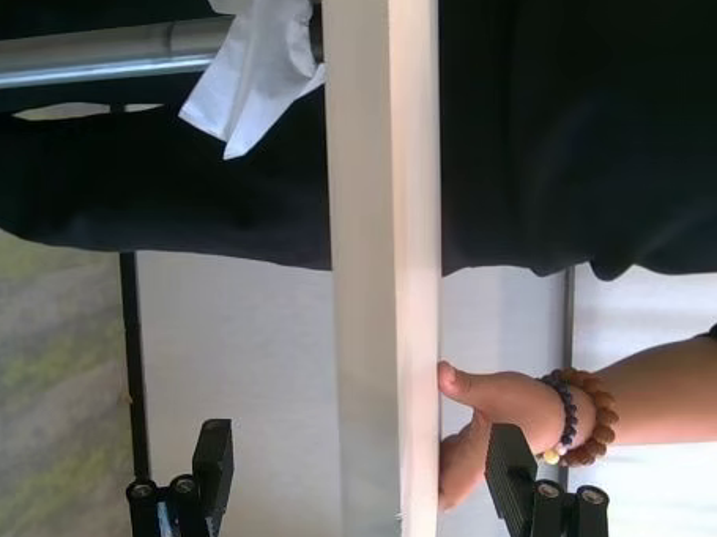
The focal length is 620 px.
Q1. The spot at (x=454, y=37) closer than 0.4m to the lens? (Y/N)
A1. N

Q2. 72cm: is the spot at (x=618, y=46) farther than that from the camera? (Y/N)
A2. N

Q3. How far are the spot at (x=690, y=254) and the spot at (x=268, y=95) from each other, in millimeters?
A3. 389mm

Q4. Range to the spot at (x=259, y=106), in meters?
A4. 0.302m

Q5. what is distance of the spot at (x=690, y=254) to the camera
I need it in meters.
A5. 0.520m

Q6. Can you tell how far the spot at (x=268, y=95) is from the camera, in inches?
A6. 11.9in

